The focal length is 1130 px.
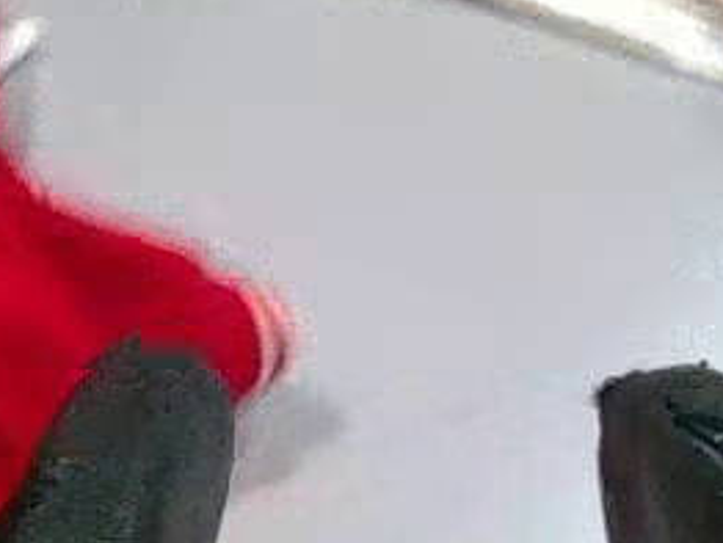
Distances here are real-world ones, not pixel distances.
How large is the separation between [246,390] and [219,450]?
99 millimetres

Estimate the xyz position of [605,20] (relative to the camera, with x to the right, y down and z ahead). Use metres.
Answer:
(0.085, -0.088, 0.399)

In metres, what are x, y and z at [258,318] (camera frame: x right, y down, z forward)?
(-0.018, 0.008, 0.188)

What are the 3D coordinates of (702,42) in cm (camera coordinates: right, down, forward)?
(11.5, -7.7, 38.6)

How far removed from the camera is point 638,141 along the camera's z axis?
33.1cm

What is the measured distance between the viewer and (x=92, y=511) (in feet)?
0.222

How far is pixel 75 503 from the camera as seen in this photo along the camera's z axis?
0.068m

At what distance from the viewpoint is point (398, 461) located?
213mm

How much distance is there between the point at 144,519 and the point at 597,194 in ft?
0.824

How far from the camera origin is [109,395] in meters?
0.081

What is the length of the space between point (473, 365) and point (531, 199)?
7.7 centimetres

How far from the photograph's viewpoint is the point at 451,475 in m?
0.211

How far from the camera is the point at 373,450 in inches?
8.48

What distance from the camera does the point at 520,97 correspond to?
352 millimetres

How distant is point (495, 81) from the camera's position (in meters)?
0.361
